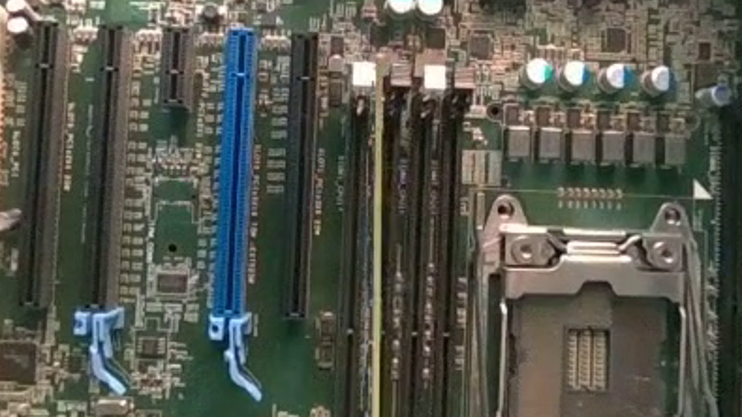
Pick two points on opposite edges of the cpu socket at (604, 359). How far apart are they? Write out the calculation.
Real span ≈ 7.8 cm
Edge pixels: (469, 353), (708, 364)
Span in the image = √((708 − 469)² + (364 − 353)²) = 239 px
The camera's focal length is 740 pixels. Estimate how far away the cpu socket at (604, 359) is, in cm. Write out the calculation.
Depth = focal length × real span ÷ span in the image = 740 × 7.8 ÷ 239 = 24.2 cm
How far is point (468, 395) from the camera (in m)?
0.24
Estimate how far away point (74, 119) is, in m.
0.24
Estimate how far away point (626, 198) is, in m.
0.24
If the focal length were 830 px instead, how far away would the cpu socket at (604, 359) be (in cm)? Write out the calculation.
Depth = focal length × real span ÷ span in the image = 830 × 7.8 ÷ 239 = 27.1 cm
